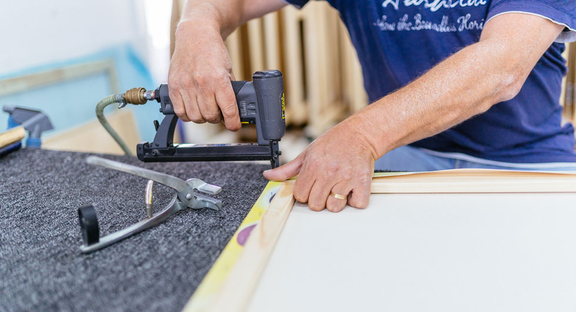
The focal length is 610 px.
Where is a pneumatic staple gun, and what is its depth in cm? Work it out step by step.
Pixel: (250, 110)
Edge pixels: (137, 144), (283, 114)
Size in the image = √((283 − 137)² + (144 − 114)²) = 149 px
Physical size ≈ 21.1 cm
Distance = focal length × physical size / size in the image = 610 × 21.1 / 149 = 86.4 cm
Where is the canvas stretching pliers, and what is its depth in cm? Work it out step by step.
Pixel: (152, 219)
Edge pixels: (80, 222), (220, 187)
Size in the image = √((220 − 80)² + (222 − 187)²) = 144 px
Physical size ≈ 18.0 cm
Distance = focal length × physical size / size in the image = 610 × 18.0 / 144 = 76.2 cm
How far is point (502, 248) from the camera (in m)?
0.707
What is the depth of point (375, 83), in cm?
117.5
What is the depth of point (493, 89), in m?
0.827
